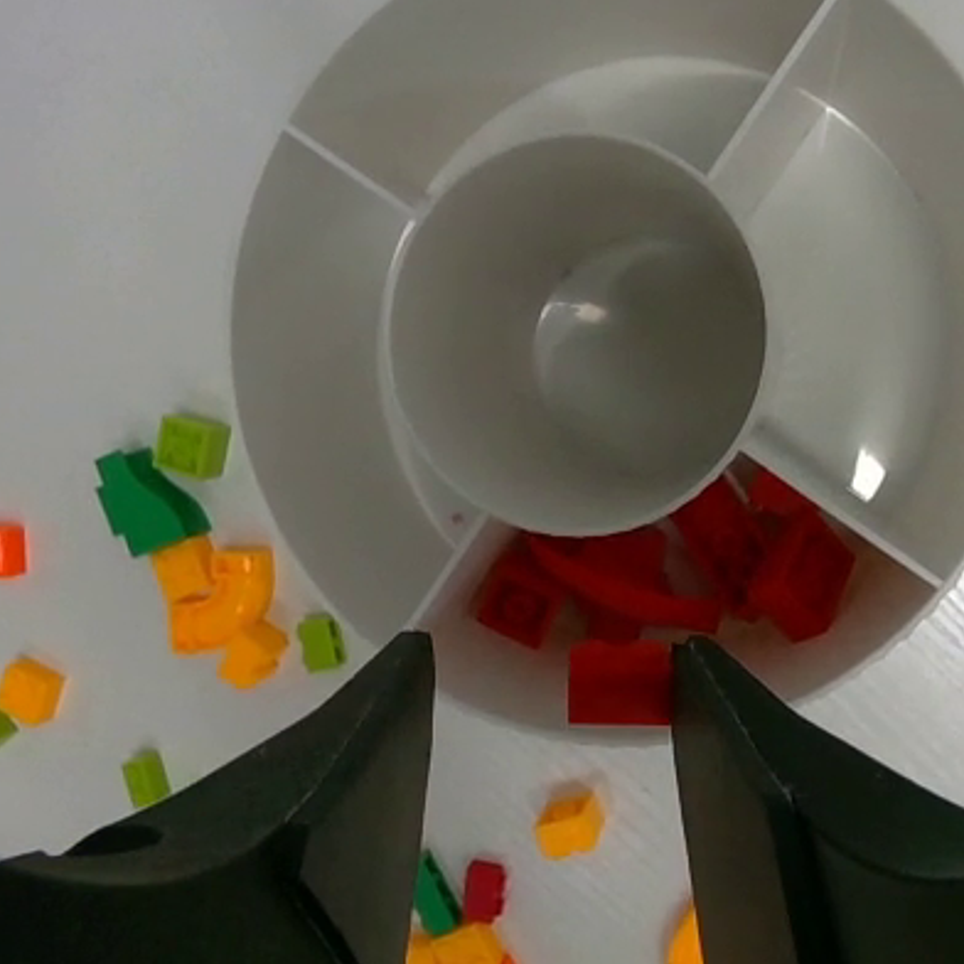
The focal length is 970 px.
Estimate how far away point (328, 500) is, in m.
0.210
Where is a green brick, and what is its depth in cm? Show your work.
Location: (193, 441)
Endpoints: (160, 440), (225, 453)
Apparent size = sqrt((225 - 160)**2 + (453 - 440)**2) = 66 px
Actual size ~ 1.9 cm
Distance = focal length * actual size / apparent size = 970 * 1.9 / 66 = 27.9 cm
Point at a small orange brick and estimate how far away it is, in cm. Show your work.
Location: (28, 687)
Endpoints: (17, 721), (42, 665)
Apparent size = sqrt((42 - 17)**2 + (721 - 665)**2) = 61 px
Actual size ~ 2.0 cm
Distance = focal length * actual size / apparent size = 970 * 2.0 / 61 = 31.8 cm
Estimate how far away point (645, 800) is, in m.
0.280
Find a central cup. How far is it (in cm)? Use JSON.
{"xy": [576, 318], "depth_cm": 24.3}
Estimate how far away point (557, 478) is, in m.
0.185
